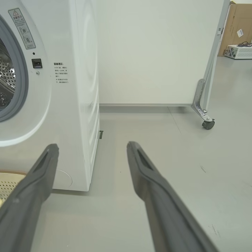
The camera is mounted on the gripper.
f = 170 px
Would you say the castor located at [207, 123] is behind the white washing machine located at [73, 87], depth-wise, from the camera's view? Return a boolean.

True

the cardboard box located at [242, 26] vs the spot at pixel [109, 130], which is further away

The cardboard box located at [242, 26].

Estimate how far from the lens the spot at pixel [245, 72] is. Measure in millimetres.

~2050 millimetres.

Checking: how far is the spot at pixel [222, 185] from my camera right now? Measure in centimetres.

~70 centimetres.

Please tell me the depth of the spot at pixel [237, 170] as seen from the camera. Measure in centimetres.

~78 centimetres.

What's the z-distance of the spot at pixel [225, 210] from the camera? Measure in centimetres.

~62 centimetres.

